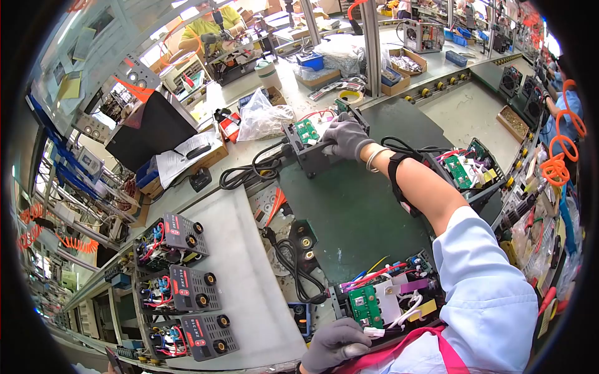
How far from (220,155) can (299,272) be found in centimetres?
52.9

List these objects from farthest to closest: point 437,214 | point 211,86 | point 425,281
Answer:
point 211,86 > point 425,281 > point 437,214

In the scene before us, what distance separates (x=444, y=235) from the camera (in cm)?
19.9

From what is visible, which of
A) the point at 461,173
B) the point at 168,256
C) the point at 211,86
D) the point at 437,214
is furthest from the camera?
the point at 211,86

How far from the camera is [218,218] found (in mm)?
576

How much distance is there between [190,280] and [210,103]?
1117 mm

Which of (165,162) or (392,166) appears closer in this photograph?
(392,166)

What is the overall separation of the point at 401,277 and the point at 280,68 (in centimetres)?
128.7

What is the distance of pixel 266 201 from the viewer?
0.643 m

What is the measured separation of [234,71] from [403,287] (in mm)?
1527

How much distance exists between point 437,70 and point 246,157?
43.85 inches

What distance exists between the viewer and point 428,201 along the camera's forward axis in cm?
26.4

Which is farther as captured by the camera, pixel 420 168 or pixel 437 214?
pixel 420 168

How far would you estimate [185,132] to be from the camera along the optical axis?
75.5 centimetres

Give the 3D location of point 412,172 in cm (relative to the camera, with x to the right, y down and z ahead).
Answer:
(19.0, -1.9, 28.8)

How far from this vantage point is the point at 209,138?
0.778 metres

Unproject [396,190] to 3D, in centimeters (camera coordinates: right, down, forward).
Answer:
(17.8, 1.3, 32.9)

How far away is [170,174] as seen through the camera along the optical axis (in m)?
0.648

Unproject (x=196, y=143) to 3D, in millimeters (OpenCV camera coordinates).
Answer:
(-476, -181, 763)

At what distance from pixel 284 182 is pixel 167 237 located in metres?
0.378

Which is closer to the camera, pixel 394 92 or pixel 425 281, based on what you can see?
pixel 425 281

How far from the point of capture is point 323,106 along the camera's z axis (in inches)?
28.48

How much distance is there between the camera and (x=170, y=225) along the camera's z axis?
1.406 ft
